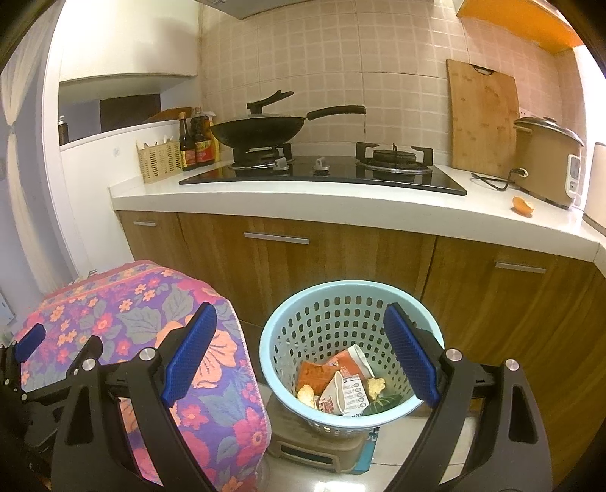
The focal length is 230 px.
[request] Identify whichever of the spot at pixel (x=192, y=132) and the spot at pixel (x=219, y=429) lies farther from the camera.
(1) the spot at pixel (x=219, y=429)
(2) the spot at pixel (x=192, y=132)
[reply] 2
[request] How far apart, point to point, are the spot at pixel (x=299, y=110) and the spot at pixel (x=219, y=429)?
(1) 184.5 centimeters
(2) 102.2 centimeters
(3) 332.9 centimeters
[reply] 2
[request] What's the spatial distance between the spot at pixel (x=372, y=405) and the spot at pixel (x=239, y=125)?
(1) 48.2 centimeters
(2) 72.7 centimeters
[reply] 2
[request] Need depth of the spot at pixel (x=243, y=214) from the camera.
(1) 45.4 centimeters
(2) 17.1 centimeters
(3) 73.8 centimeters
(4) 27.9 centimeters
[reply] 1
